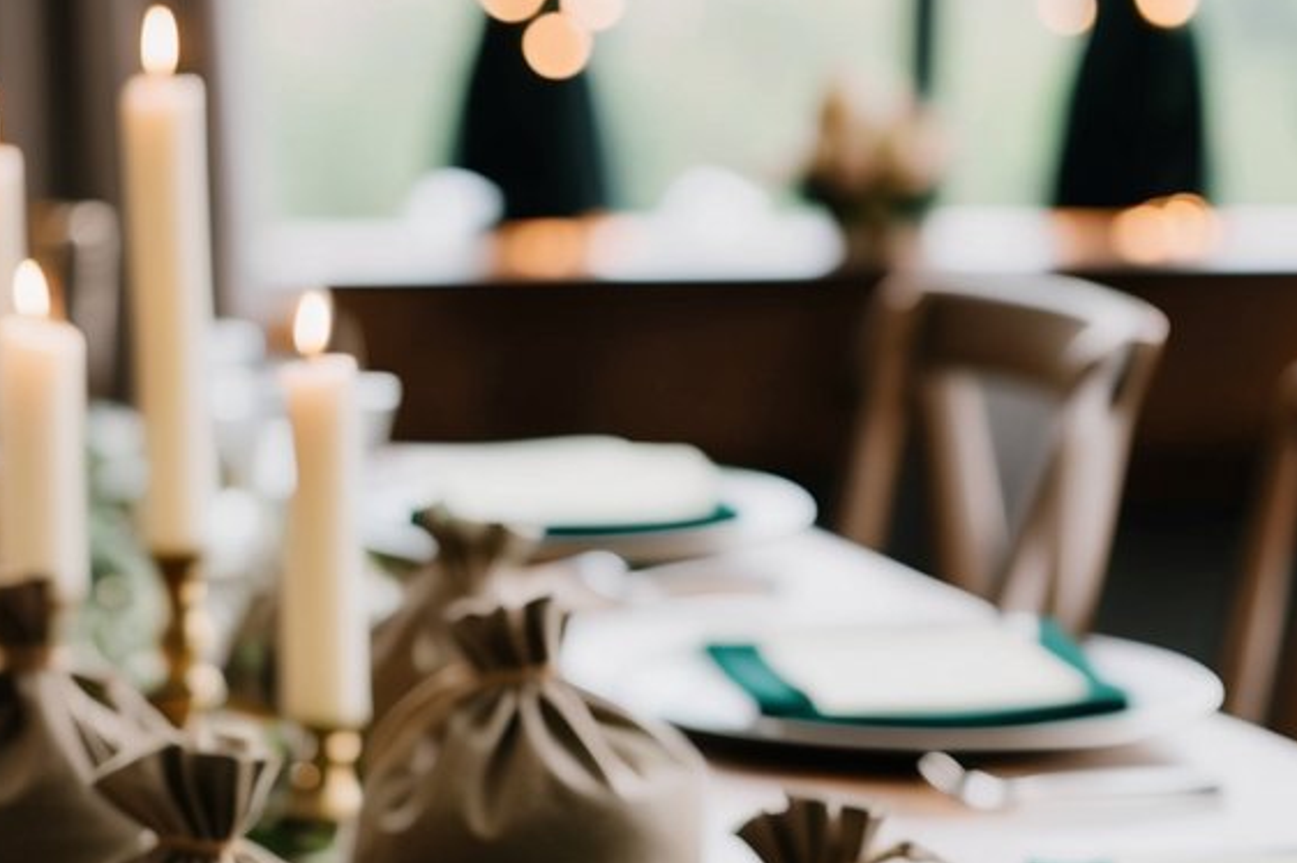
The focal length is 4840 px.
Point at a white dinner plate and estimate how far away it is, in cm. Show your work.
Position in the image: (732, 716)
Opposite edges: (564, 658), (1215, 709)
Apparent span = √((1215 − 564)² + (709 − 658)²) = 653 px
True span ≈ 29.6 cm
Distance = focal length × true span / apparent span = 4840 × 29.6 / 653 = 219.4 cm
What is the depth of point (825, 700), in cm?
209.9
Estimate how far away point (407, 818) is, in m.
1.793
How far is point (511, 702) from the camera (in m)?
1.793
